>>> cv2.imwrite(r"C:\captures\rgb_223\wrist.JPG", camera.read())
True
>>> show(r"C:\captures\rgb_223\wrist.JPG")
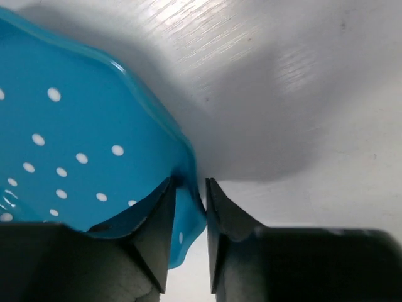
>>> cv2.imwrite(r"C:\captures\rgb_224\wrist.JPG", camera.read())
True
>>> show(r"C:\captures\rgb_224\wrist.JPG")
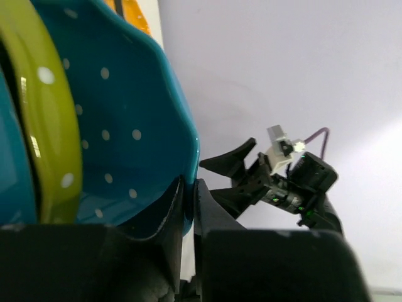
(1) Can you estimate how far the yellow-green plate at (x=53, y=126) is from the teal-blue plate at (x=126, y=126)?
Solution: Approximately 7.5 centimeters.
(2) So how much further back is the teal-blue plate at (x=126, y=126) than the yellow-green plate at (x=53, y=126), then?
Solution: About 7.5 centimeters further away.
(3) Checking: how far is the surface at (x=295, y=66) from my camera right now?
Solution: I'd estimate 66.6 centimeters.
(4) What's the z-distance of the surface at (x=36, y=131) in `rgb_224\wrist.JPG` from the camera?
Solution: Depth: 9.1 centimeters.
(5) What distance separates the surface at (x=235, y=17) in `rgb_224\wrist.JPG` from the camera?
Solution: 66.2 centimeters from the camera.
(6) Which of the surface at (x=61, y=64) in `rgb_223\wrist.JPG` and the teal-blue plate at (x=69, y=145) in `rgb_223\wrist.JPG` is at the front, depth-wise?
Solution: Looks like the surface at (x=61, y=64) in `rgb_223\wrist.JPG`.
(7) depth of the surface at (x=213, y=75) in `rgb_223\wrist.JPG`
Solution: The camera is 11.7 centimeters from the surface at (x=213, y=75) in `rgb_223\wrist.JPG`.
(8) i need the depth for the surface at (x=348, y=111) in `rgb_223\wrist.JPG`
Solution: Roughly 11.5 centimeters from the viewpoint.
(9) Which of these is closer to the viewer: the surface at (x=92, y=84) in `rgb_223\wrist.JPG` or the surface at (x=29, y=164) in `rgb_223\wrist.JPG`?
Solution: The surface at (x=92, y=84) in `rgb_223\wrist.JPG`.
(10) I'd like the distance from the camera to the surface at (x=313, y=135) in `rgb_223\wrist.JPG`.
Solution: It's about 12.5 centimeters away.
